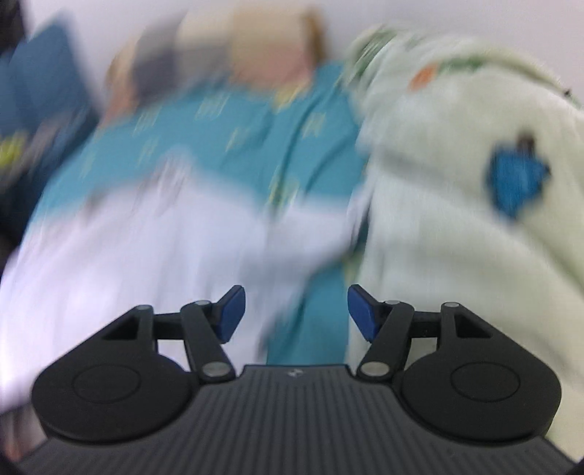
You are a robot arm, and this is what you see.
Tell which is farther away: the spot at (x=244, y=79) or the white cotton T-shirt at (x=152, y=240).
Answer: That's the spot at (x=244, y=79).
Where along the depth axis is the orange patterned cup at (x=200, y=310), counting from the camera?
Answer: I don't see the orange patterned cup anywhere in the frame.
